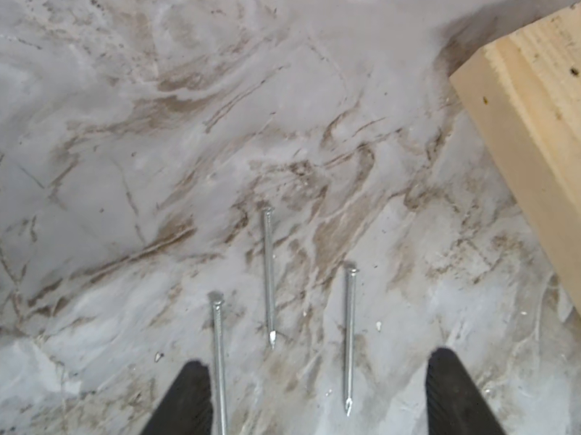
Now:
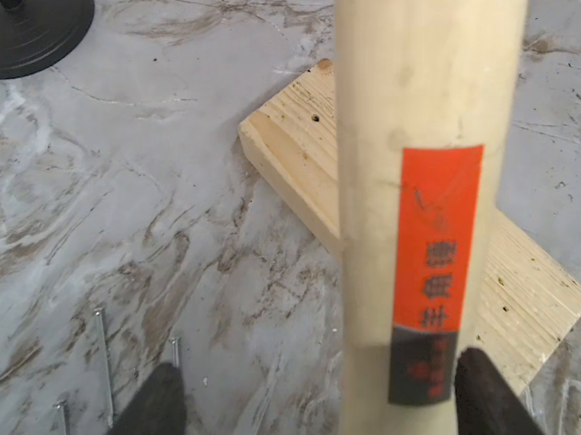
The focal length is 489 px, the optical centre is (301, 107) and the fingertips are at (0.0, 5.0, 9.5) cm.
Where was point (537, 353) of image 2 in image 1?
out of view
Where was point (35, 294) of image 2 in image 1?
[190, 164]
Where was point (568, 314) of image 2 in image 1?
out of view
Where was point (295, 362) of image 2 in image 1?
[478, 334]
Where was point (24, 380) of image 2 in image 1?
[174, 261]
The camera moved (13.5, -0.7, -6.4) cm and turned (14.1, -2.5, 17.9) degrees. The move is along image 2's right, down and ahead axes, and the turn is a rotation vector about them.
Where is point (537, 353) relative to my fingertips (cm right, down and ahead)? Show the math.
Same point in image 1: out of view, so can't triangulate
Depth ≈ 23.2 cm
Right of the camera ≈ 11.3 cm
Down from the camera ≈ 10.9 cm
From the fingertips = (right, down, depth) - fingertips = (11.3, 10.9, 23.2) - (0.0, 5.0, 9.5) = (11.3, 5.9, 13.7) cm
Between the fingers? no
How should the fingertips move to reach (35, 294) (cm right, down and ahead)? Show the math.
Same point in image 1: (190, 164)
Lens distortion: small
Without the rotation = (190, 164) rotated by (-14.1, 2.5, -17.9) degrees = (249, 320)
Disparity in x = 249 - 35 = 214 px
Pixels from centre = 249 - 301 = -52 px
Depth = (focal length × move right - pixels from centre × move ahead) / disparity = (489 × 13.5 - (-52) × (-6.4)) / 214 = (6601.5 - 332.8) / 214 = 6268.7 / 214 = 29.3 cm
Right of the camera ≈ -15.9 cm
Down from the camera ≈ 10.5 cm
From the fingertips = (right, down, depth) - fingertips = (-15.9, 10.5, 29.3) - (0.0, 5.0, 9.5) = (-15.9, 5.5, 19.8) cm
Between the fingers? no
